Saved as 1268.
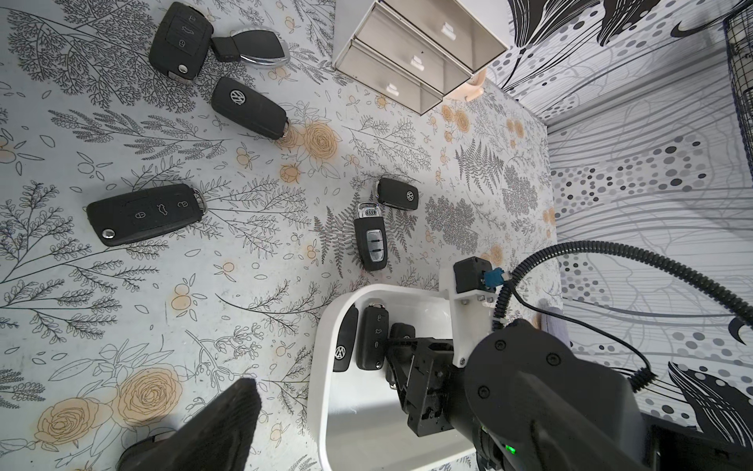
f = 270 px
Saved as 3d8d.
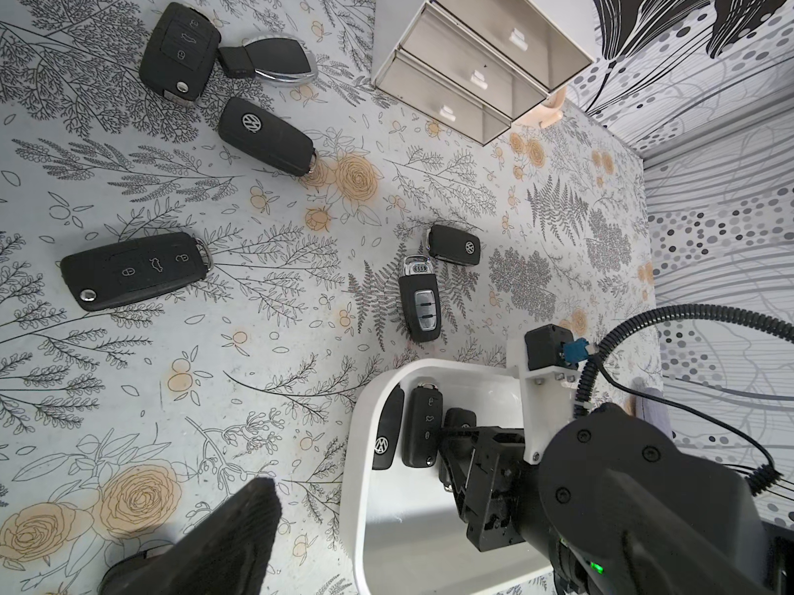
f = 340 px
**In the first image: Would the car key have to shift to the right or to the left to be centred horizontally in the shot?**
right

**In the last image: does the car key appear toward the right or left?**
left

